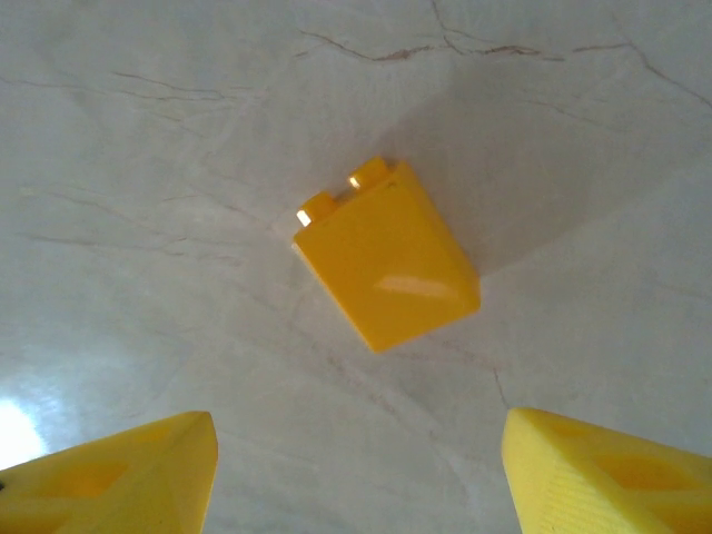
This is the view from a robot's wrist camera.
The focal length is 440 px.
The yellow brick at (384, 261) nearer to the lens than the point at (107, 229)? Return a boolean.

true

